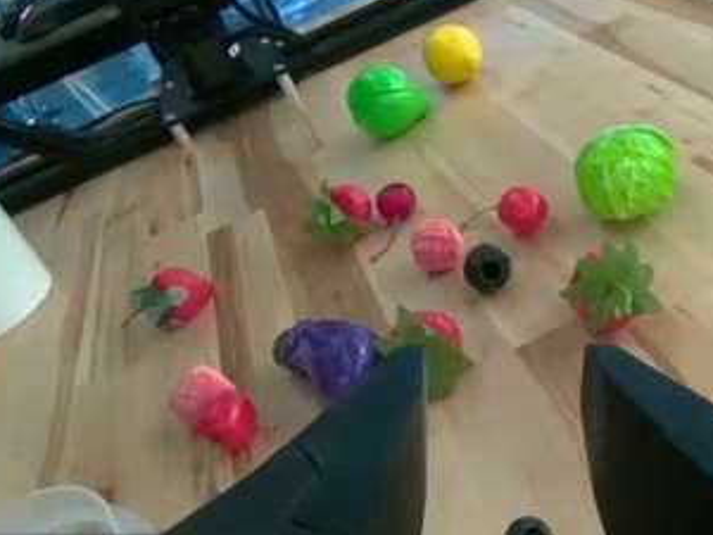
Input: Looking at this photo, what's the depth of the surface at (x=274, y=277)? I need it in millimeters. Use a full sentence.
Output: Seen from the camera, the surface at (x=274, y=277) lies at a depth of 464 mm.
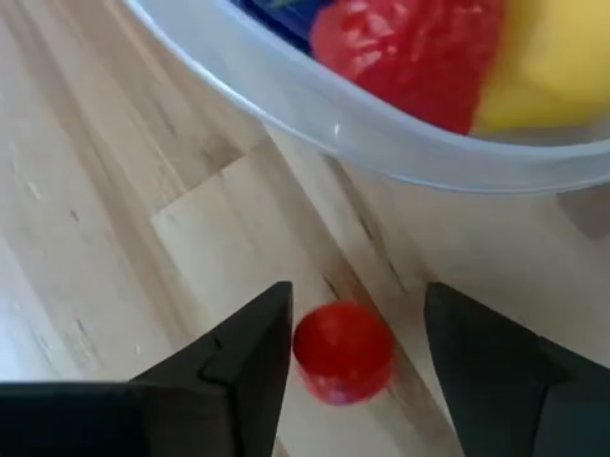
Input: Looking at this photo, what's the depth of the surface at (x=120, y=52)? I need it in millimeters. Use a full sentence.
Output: Seen from the camera, the surface at (x=120, y=52) lies at a depth of 127 mm.
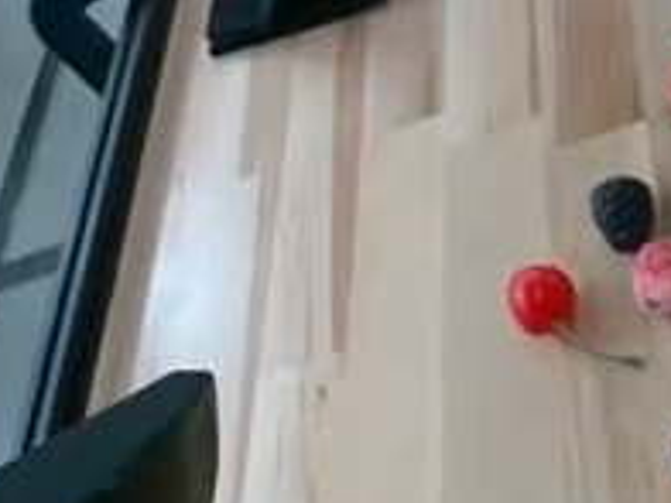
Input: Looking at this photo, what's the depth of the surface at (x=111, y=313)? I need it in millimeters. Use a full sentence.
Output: Seen from the camera, the surface at (x=111, y=313) lies at a depth of 550 mm.
